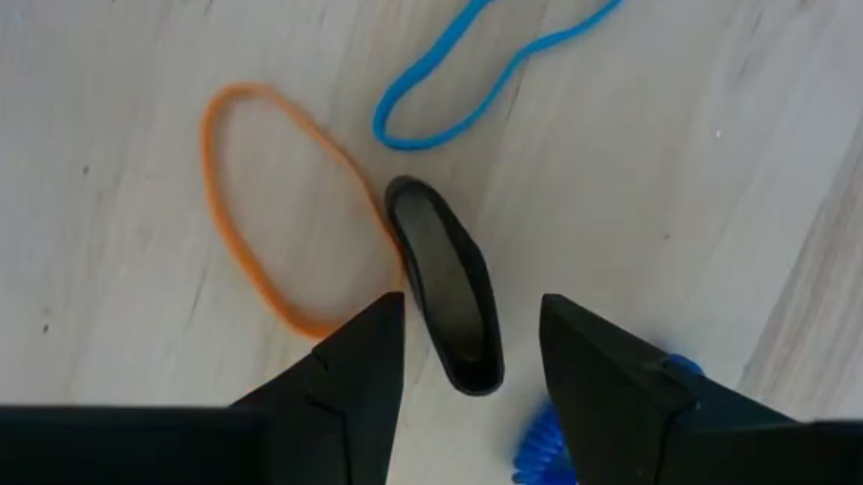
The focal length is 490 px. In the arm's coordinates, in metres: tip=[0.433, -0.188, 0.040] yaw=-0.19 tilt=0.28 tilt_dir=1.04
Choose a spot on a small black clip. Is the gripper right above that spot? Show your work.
Small black clip: at (442, 292)
Where the gripper would land: (453, 292)
Gap right in the picture ≈ -0.003 m
Gap up in the picture ≈ 0.000 m
Picture right, in the arm's axes = (cos(yaw), sin(yaw)) = (cos(-0.19), sin(-0.19)) = (0.982, -0.189)
Picture up, in the arm's axes = (-sin(yaw), cos(yaw)) = (0.189, 0.982)
Move = gap right · picture right + gap up · picture up = -0.003 · (0.982, -0.189) + 0.000 · (0.189, 0.982) = (-0.003, 0.001) m
Goal = tip + move = (0.433, -0.188) + (-0.003, 0.001) = (0.430, -0.187) m
Length of the move = √((-0.003)² + 0.001²) = 0.003 m
Lined up (within 0.02 m)? 0.003 < 0.02, so yes
